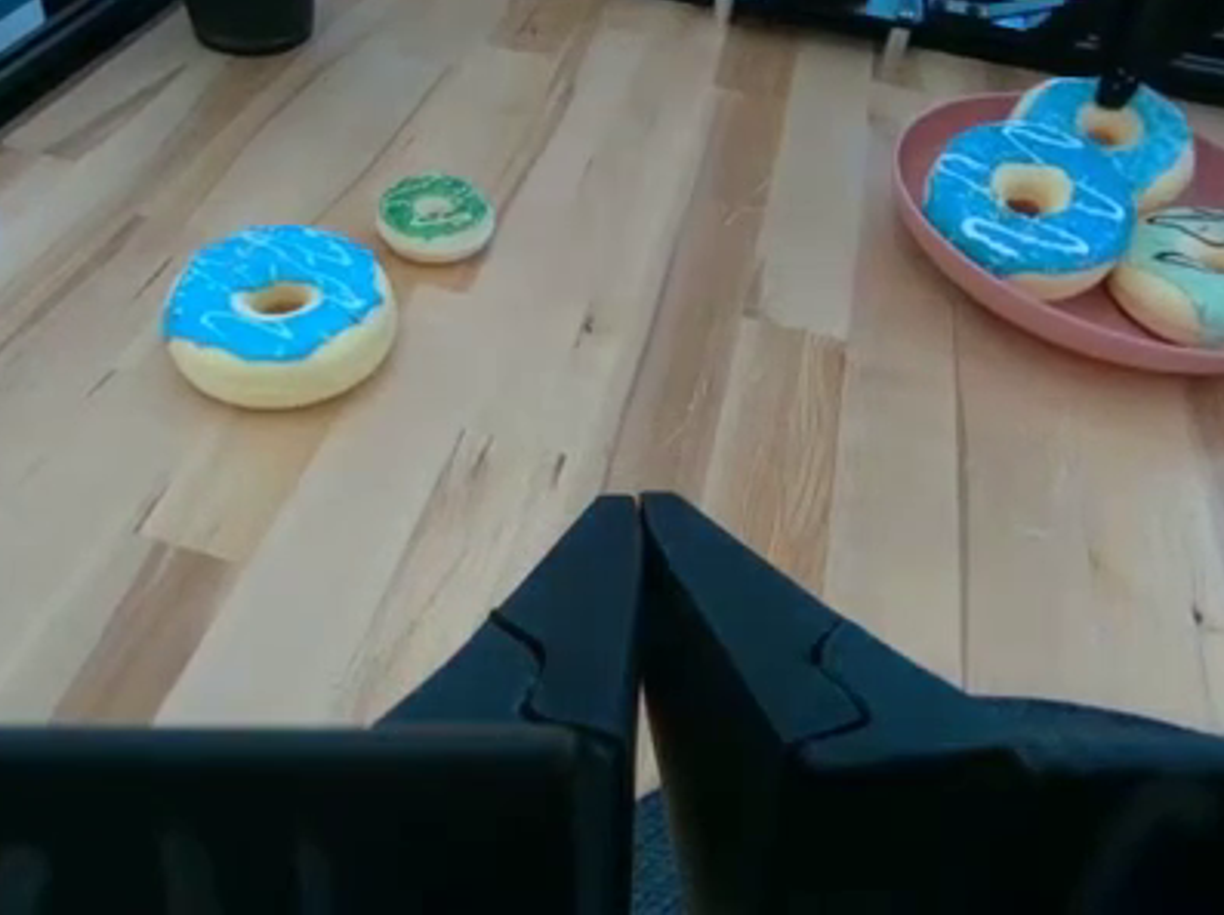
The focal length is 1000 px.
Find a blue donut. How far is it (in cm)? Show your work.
Pixel: (260, 257)
Edges: (171, 294), (386, 294)
Apparent size = 386 − 171 = 215 px
True size ≈ 7.9 cm
Distance = focal length × true size ÷ apparent size = 1000 × 7.9 ÷ 215 = 36.7 cm
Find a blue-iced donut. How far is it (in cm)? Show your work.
Pixel: (1028, 204)
Edges: (939, 158), (1121, 248)
Apparent size = √((1121 − 939)² + (248 − 158)²) = 203 px
True size ≈ 8.6 cm
Distance = focal length × true size ÷ apparent size = 1000 × 8.6 ÷ 203 = 42.4 cm
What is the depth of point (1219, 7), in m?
0.409
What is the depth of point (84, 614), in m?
0.301
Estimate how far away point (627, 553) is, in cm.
8.9
